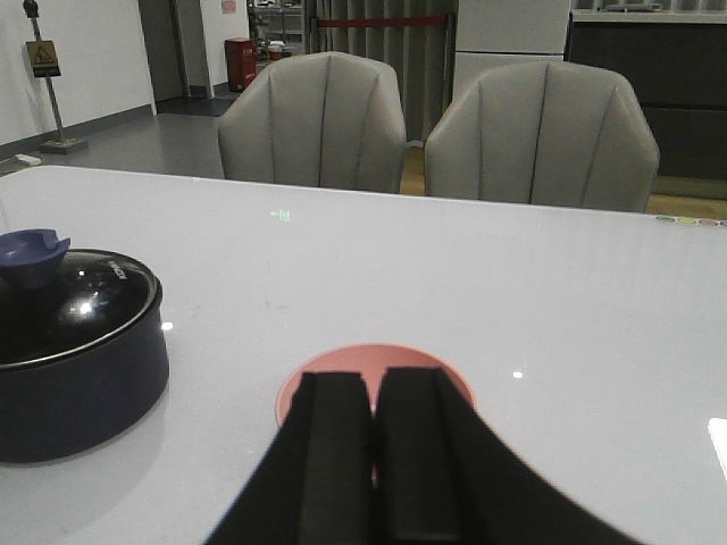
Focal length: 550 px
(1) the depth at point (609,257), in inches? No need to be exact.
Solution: 28
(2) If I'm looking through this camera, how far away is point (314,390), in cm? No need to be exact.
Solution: 12
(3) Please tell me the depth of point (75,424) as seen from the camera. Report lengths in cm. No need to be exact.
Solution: 41
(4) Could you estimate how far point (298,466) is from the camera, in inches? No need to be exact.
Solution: 4
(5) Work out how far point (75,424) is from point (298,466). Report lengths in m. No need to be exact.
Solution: 0.39
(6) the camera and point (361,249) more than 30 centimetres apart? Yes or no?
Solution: Yes
